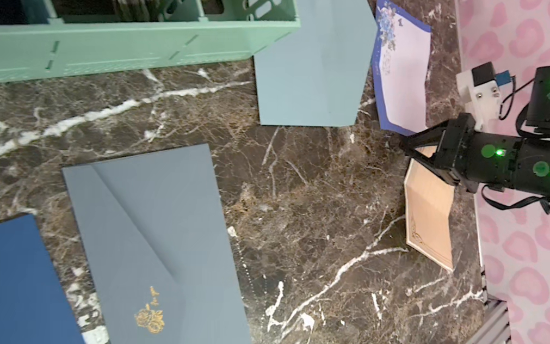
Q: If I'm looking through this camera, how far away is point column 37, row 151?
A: about 28.1 centimeters
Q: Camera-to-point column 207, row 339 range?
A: about 33.3 centimeters
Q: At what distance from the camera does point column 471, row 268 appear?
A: about 60.0 centimeters
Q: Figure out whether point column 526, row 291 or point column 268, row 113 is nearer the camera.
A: point column 268, row 113
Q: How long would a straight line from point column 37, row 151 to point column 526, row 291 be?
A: about 79.0 centimeters
